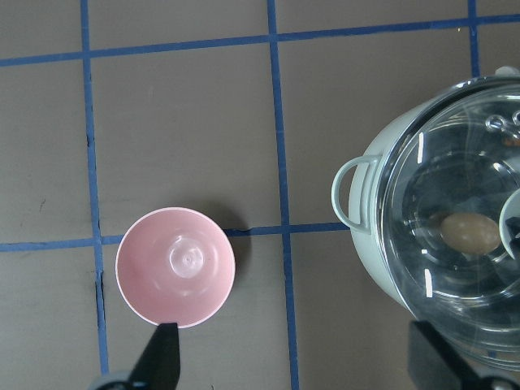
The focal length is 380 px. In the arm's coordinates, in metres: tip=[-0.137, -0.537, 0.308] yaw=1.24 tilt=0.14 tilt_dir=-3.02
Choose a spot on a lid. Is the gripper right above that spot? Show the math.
Lid: at (452, 175)
Going straight down, the gripper lands at: (287, 246)
Error right in the picture ≈ 0.176 m
Error up in the picture ≈ 0.083 m
Picture right, in the arm's axes = (cos(yaw), sin(yaw)) = (cos(1.24), sin(1.24)) = (0.325, 0.946)
Picture up, in the arm's axes = (-sin(yaw), cos(yaw)) = (-0.946, 0.325)
Move = error right × picture right + error up × picture up = 0.176 × (0.325, 0.946) + 0.083 × (-0.946, 0.325) = (-0.021, 0.193) m
New position = tip + move = (-0.137, -0.537) + (-0.021, 0.193) = (-0.158, -0.344) m
Length of the move = √((-0.021)² + 0.193²) = 0.194 m
Lined up (within 0.02 m)? 0.194 ≥ 0.02, so no
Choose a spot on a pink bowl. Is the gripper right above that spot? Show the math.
Pink bowl: at (174, 259)
Going straight down, the gripper lands at: (287, 246)
Error right in the picture ≈ -0.139 m
Error up in the picture ≈ -0.014 m
Picture right, in the arm's axes = (cos(yaw), sin(yaw)) = (cos(1.24), sin(1.24)) = (0.325, 0.946)
Picture up, in the arm's axes = (-sin(yaw), cos(yaw)) = (-0.946, 0.325)
Move = error right × picture right + error up × picture up = -0.139 × (0.325, 0.946) + (-0.014) × (-0.946, 0.325) = (-0.032, -0.136) m
New position = tip + move = (-0.137, -0.537) + (-0.032, -0.136) = (-0.169, -0.673) m
Length of the move = √((-0.032)² + (-0.136)²) = 0.140 m
Lined up (within 0.02 m)? 0.140 ≥ 0.02, so no
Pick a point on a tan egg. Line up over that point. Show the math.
Tan egg: at (472, 233)
Going straight down, the gripper lands at: (287, 246)
Error right in the picture ≈ 0.185 m
Error up in the picture ≈ 0.022 m
Picture right, in the arm's axes = (cos(yaw), sin(yaw)) = (cos(1.24), sin(1.24)) = (0.325, 0.946)
Picture up, in the arm's axes = (-sin(yaw), cos(yaw)) = (-0.946, 0.325)
Move = error right × picture right + error up × picture up = 0.185 × (0.325, 0.946) + 0.022 × (-0.946, 0.325) = (0.039, 0.182) m
New position = tip + move = (-0.137, -0.537) + (0.039, 0.182) = (-0.098, -0.355) m
Length of the move = √(0.039² + 0.182²) = 0.186 m
Already lined up (within 0.02 m)? 0.186 ≥ 0.02, so no
